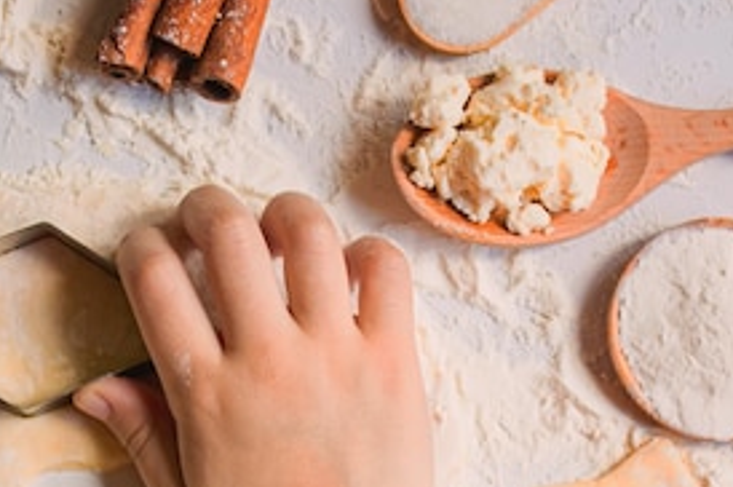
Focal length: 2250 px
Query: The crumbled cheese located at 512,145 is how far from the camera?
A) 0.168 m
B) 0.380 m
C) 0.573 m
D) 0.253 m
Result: C
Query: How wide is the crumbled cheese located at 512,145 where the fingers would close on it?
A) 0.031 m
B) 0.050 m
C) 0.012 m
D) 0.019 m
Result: B
